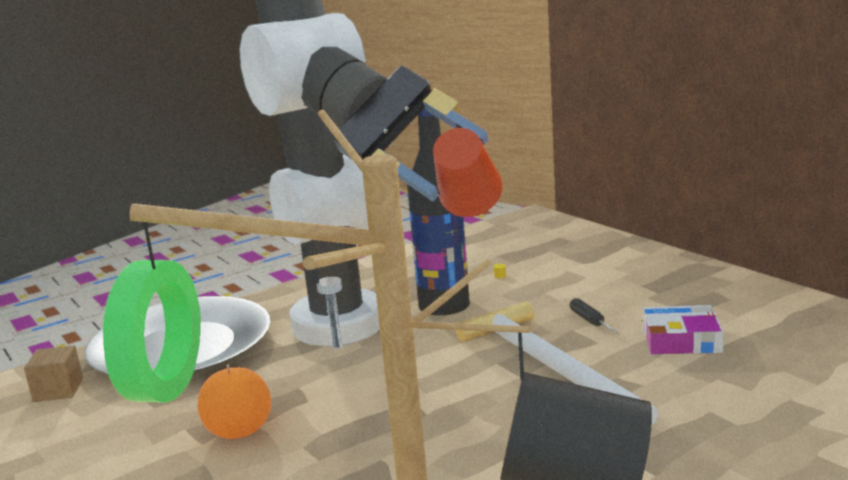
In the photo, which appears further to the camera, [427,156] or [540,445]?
[427,156]

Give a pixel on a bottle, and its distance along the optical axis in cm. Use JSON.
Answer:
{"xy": [435, 233], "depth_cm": 124.9}

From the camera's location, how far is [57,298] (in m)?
3.683

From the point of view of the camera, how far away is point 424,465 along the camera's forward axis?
2.481ft

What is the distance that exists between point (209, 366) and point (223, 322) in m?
0.127

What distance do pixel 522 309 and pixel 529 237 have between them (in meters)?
0.350

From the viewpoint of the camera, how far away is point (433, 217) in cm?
124.1

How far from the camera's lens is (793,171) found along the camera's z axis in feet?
4.330

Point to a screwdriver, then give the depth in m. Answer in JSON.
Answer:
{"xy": [588, 313], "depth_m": 1.220}

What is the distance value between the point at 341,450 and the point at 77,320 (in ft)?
9.045

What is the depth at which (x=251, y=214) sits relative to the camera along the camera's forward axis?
4.547 metres

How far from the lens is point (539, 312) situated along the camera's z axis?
127.3cm

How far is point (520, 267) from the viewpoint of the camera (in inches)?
56.62

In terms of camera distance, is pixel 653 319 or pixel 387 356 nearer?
pixel 387 356

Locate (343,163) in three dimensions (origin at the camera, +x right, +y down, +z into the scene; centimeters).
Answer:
(-10.7, -10.2, 120.0)

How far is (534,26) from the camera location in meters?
3.961

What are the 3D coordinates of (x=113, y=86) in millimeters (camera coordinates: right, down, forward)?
(-1446, -715, 4212)

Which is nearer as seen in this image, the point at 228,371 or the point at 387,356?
the point at 387,356

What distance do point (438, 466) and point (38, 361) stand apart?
0.547 meters
